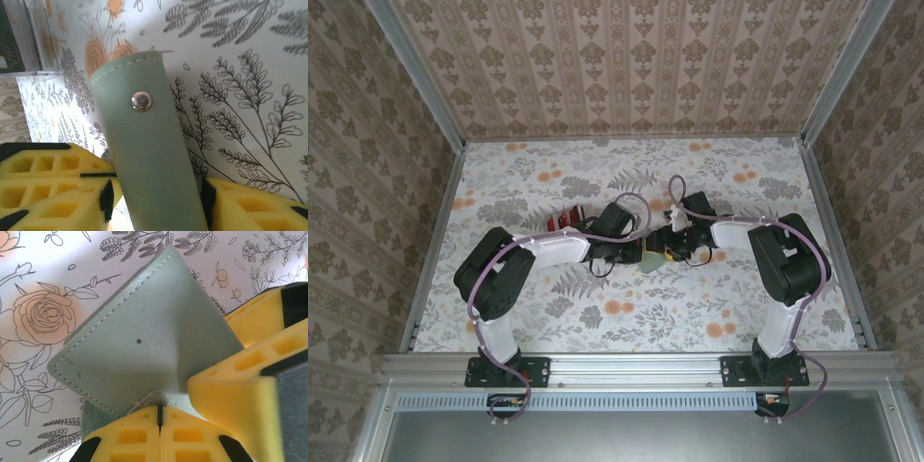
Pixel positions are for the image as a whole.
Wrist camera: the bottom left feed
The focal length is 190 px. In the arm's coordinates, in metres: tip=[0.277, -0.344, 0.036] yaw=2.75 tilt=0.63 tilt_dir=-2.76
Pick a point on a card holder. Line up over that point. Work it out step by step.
Card holder: pixel (144, 337)
Where the gripper would land: (140, 402)
Gap right in the picture ~ -0.011 m (measured parallel to the ground, though from here the point appears right of the landing spot)
Gap up in the picture ~ 0.040 m
Picture right, in the arm's axes = (cos(yaw), sin(yaw)) = (cos(2.75), sin(2.75)) = (-0.924, 0.382)
Picture up, in the arm's axes = (-sin(yaw), cos(yaw)) = (-0.382, -0.924)
Move = gap right * picture right + gap up * picture up = -0.011 * (-0.924, 0.382) + 0.040 * (-0.382, -0.924) = (-0.005, -0.041) m
Target = tip + move = (0.277, -0.344) + (-0.005, -0.041) = (0.272, -0.385) m
Distance to move = sqrt((-0.005)**2 + (-0.041)**2) = 0.041 m
Lined up before moving (within 0.02 m)? 0.041 >= 0.02, so no
